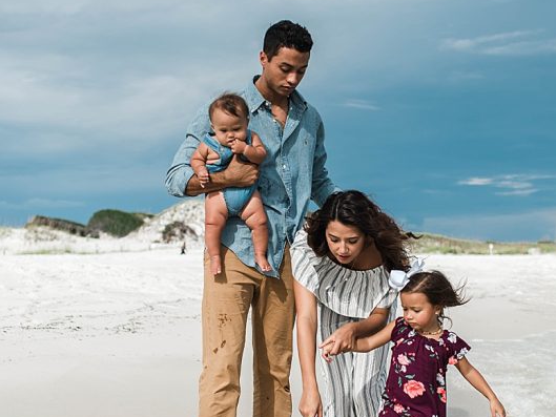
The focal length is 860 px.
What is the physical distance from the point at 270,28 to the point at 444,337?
5.11 ft

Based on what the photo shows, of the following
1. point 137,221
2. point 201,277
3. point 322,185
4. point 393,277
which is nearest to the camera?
point 393,277

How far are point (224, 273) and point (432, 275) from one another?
955mm

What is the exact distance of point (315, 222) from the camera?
3868 millimetres

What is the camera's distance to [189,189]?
383 centimetres

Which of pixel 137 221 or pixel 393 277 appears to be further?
pixel 137 221

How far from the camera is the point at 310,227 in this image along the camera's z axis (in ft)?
12.8

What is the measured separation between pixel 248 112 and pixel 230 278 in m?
0.76

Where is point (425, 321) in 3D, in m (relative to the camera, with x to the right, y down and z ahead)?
(0.62, 0.48, 3.58)

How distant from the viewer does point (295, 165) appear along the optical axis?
4.06 m

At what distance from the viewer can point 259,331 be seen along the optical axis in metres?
4.14

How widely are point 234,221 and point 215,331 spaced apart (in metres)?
0.51

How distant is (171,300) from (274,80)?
645 centimetres

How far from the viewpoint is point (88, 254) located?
14559 millimetres

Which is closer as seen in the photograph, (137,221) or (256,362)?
(256,362)

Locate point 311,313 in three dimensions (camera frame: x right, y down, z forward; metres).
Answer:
(0.16, 0.49, 3.94)

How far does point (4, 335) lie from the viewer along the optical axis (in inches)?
284

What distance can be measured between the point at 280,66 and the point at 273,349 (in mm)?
1346

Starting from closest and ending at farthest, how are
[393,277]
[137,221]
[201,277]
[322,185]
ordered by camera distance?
[393,277] < [322,185] < [201,277] < [137,221]

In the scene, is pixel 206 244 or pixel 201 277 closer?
pixel 206 244

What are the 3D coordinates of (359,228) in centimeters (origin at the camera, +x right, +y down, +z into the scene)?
(36, 9, 371)

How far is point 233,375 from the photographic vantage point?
3.92 m

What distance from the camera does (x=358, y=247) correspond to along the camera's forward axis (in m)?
3.73
